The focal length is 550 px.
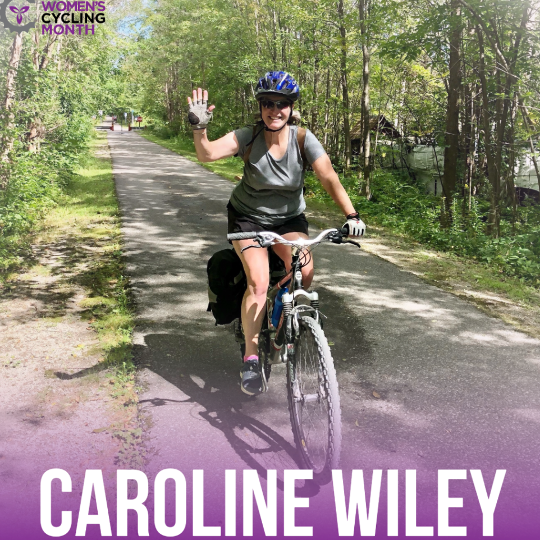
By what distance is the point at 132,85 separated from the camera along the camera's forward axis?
2060 inches

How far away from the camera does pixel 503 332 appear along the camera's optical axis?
18.1 ft

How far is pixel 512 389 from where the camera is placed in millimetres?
4249

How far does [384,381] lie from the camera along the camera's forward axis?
14.3ft

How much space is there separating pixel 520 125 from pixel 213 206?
6.90m

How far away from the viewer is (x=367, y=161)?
49.8 feet

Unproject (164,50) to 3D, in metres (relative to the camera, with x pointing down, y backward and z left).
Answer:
(-13.24, -33.03, 6.39)

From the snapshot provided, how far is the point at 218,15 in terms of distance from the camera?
21967mm

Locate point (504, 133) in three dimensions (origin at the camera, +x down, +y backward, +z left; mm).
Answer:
(-3126, -12542, -5395)

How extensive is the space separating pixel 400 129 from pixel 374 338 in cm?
1646

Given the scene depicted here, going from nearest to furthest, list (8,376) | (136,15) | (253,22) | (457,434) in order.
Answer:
1. (457,434)
2. (8,376)
3. (253,22)
4. (136,15)

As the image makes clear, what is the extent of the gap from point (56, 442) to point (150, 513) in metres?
0.92

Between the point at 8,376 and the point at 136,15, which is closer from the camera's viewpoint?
the point at 8,376

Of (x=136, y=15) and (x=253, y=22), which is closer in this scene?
(x=253, y=22)

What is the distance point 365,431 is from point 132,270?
4.56 m

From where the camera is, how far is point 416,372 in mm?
4536

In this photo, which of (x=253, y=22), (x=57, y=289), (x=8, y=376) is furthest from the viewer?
(x=253, y=22)

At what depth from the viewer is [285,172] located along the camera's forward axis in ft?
12.2

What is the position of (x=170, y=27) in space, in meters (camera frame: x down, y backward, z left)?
(-13.80, -31.16, 5.68)

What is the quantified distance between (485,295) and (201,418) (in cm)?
445

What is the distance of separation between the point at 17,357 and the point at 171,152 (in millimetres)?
25365

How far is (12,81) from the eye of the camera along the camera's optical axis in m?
8.68

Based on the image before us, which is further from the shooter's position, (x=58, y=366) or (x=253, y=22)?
(x=253, y=22)
